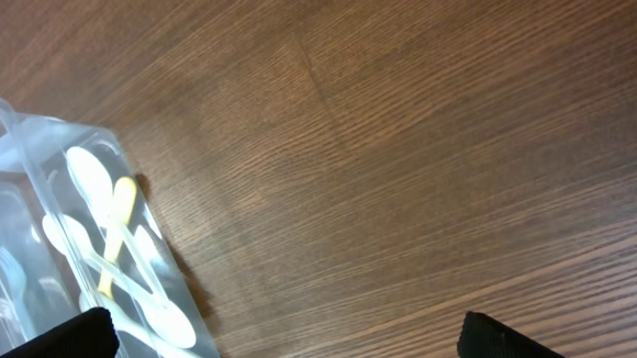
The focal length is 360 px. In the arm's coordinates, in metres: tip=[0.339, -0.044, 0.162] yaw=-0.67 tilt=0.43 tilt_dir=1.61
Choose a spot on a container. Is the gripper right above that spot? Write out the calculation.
Container: at (10, 291)
Spot straight below the gripper: (356, 220)
Gap right in the image ≈ -0.372 m
Gap up in the image ≈ -0.099 m
Image right, in the arm's axes = (cos(yaw), sin(yaw)) = (cos(-0.67), sin(-0.67)) = (0.784, -0.621)
Image up, in the arm's axes = (-sin(yaw), cos(yaw)) = (0.621, 0.784)
Move = gap right · image right + gap up · image up = -0.372 · (0.784, -0.621) + (-0.099) · (0.621, 0.784) = (-0.353, 0.153) m
New position = tip + move = (0.339, -0.044) + (-0.353, 0.153) = (-0.014, 0.109) m
Length of the move = √((-0.353)² + 0.153²) = 0.385 m
Lined up (within 0.02 m)? 0.385 ≥ 0.02, so no
